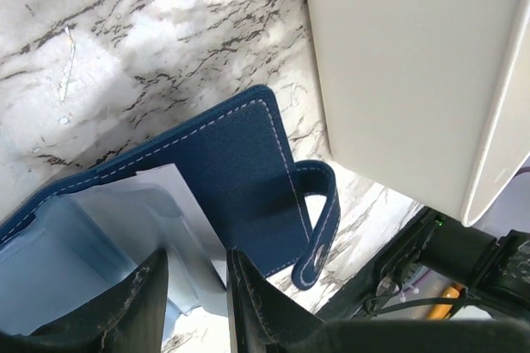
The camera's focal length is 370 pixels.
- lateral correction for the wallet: right
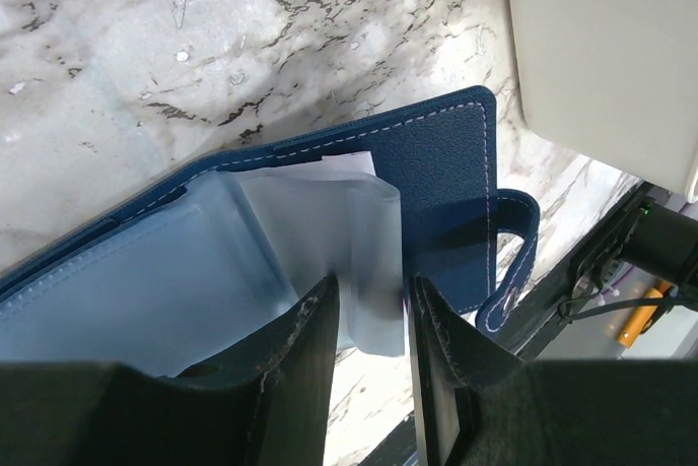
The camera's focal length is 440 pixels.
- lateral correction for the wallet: right
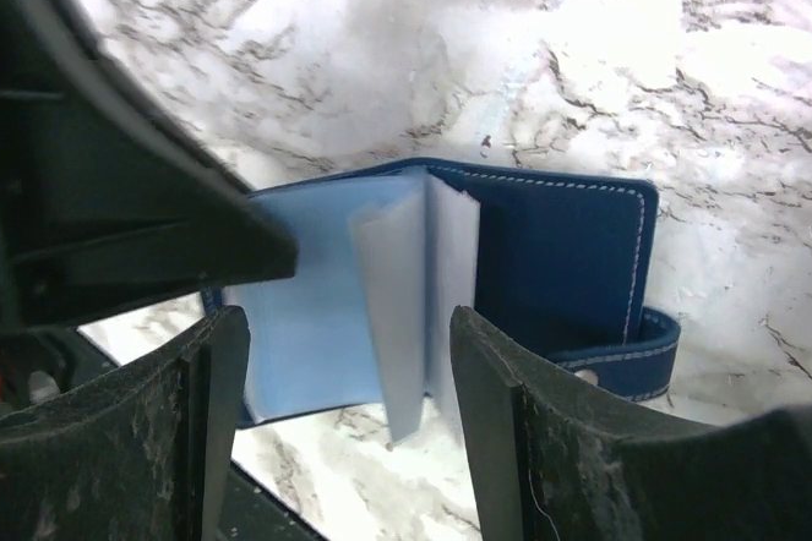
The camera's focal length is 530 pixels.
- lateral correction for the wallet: right
